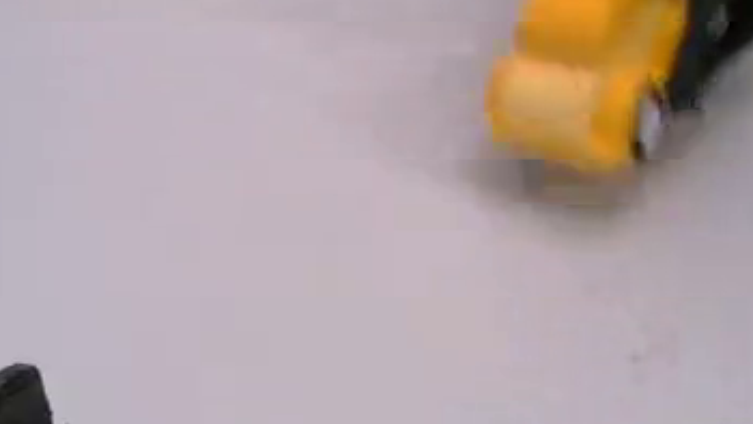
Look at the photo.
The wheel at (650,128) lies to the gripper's right.
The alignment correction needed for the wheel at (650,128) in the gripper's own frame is 65 mm to the right and 63 mm down.
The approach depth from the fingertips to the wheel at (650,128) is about 184 mm.
